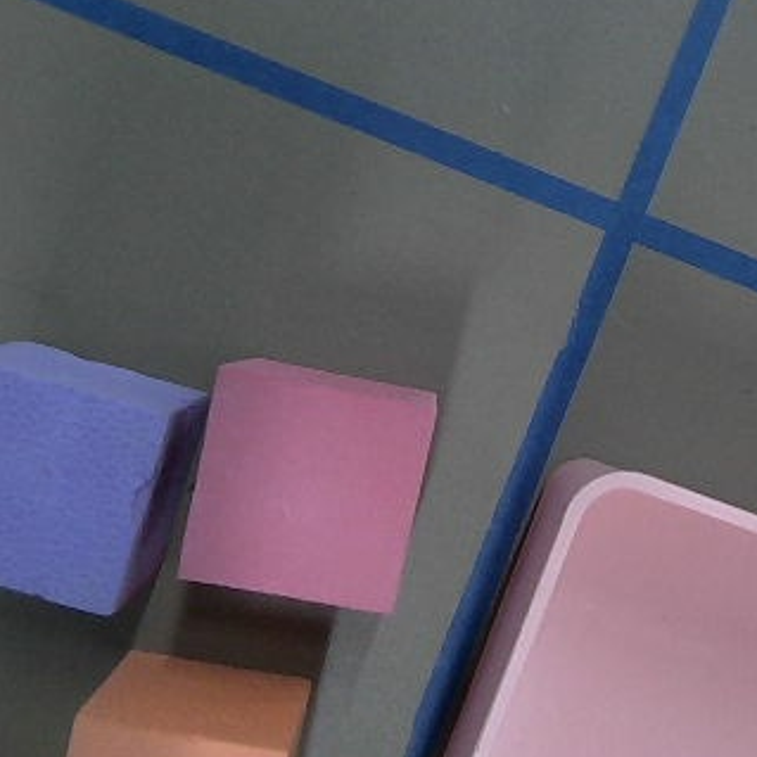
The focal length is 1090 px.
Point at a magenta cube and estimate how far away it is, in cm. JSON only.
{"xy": [316, 456], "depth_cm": 29.7}
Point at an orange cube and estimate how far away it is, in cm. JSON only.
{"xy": [183, 743], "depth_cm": 30.2}
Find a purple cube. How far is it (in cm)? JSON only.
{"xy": [58, 463], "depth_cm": 29.1}
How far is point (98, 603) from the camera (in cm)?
29.4
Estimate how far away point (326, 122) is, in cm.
34.4
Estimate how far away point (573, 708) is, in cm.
36.8
